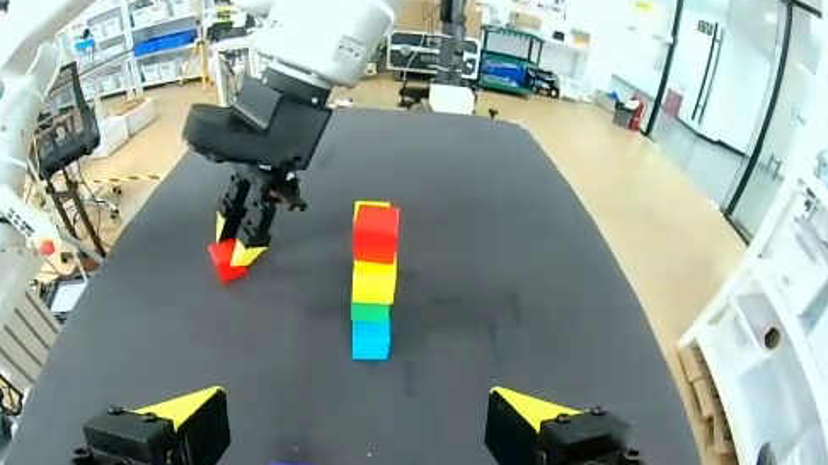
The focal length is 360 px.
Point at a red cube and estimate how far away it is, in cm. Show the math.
Position in the image: (377, 220)
Opposite edges: (374, 261), (377, 206)
Size in the image = √((377 - 374)² + (261 - 206)²) = 55 px
Actual size ≈ 3.8 cm
Distance from the camera = focal length × actual size / size in the image = 360 × 3.8 / 55 = 24.9 cm
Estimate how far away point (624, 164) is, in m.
2.429
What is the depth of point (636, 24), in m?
2.830
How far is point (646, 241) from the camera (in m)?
1.701
